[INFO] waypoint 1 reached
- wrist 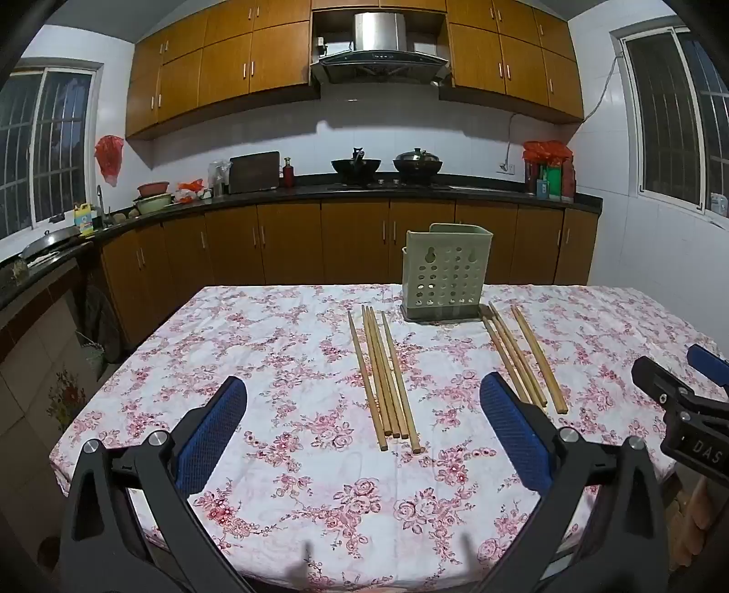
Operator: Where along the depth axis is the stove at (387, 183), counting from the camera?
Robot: Approximately 5.4 ft
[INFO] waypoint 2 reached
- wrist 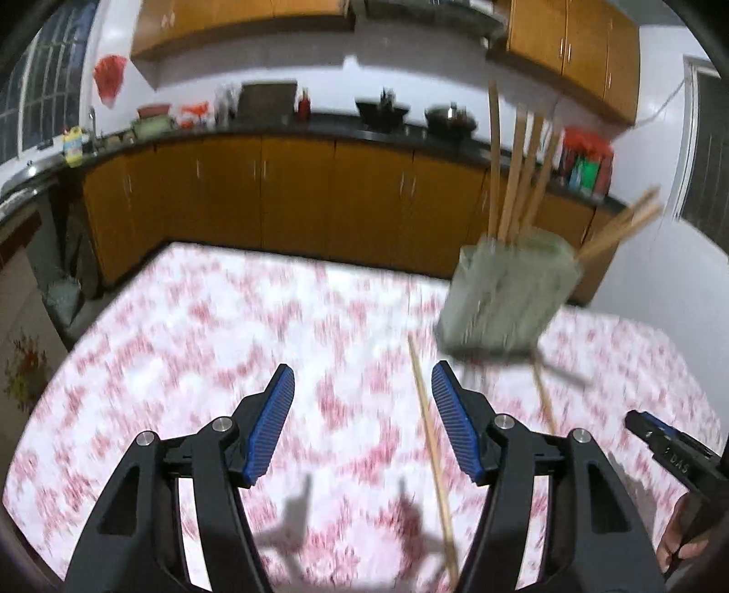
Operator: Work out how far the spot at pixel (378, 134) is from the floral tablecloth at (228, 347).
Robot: Approximately 4.1 ft
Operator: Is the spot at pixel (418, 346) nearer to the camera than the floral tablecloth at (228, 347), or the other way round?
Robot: The floral tablecloth at (228, 347)
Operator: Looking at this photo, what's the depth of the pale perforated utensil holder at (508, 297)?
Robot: Approximately 0.8 ft
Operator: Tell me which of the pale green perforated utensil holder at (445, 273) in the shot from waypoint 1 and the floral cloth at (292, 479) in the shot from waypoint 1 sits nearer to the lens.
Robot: The floral cloth
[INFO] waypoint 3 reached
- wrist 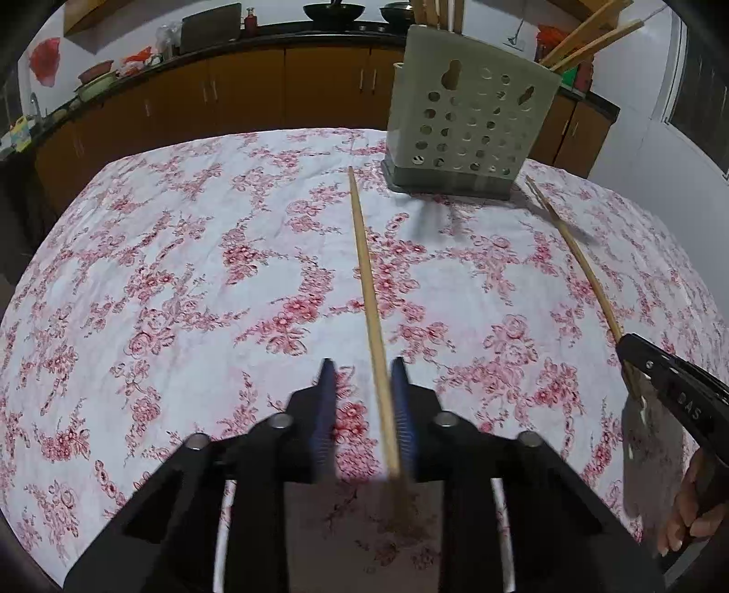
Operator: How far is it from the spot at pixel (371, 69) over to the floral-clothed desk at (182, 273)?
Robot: Approximately 4.3 ft
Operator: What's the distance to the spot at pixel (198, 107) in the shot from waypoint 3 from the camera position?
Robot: Approximately 3.2 ft
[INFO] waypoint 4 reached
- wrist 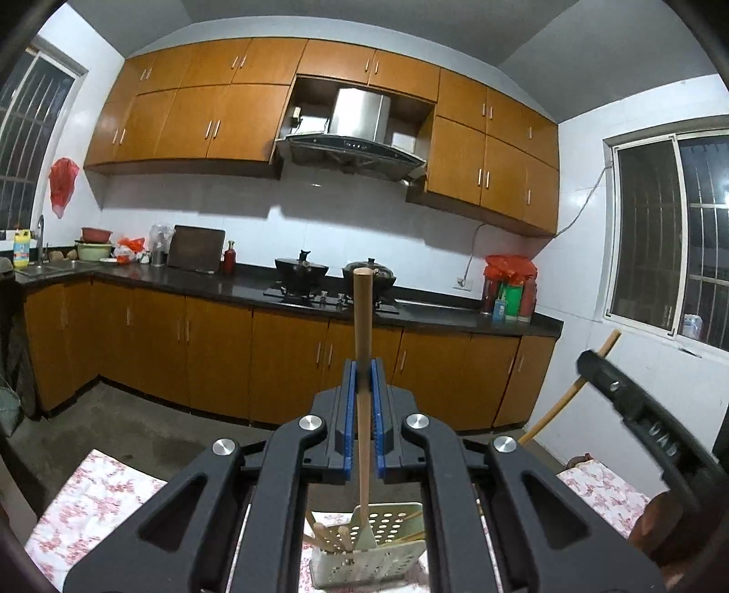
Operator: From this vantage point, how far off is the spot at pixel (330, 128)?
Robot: Approximately 4.8 ft
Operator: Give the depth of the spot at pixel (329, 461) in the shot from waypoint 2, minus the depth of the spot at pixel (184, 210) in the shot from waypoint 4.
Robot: -4.8 ft
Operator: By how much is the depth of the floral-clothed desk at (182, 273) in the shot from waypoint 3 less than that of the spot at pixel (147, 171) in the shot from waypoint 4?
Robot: 4.3 ft
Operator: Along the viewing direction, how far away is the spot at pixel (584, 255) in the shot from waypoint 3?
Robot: Approximately 0.7 ft
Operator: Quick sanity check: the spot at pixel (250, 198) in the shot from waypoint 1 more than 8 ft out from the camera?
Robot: No
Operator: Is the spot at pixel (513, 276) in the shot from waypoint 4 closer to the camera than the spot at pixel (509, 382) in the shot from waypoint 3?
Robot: No
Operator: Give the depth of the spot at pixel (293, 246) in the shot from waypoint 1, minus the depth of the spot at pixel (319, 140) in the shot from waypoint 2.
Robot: 1.3 ft
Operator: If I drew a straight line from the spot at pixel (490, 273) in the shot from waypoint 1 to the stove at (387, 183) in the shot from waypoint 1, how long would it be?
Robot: Approximately 2.8 ft
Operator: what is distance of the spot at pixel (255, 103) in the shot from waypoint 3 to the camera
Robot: Approximately 3.4 ft
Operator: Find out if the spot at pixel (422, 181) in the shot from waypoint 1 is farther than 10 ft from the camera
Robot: No
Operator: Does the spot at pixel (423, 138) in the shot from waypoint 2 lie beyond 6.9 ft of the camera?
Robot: No
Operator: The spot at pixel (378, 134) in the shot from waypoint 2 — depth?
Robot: Approximately 3.9 ft
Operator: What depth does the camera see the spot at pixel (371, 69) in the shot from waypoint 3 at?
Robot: Approximately 3.2 ft
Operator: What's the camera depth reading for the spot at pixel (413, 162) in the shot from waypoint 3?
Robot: Approximately 0.7 ft
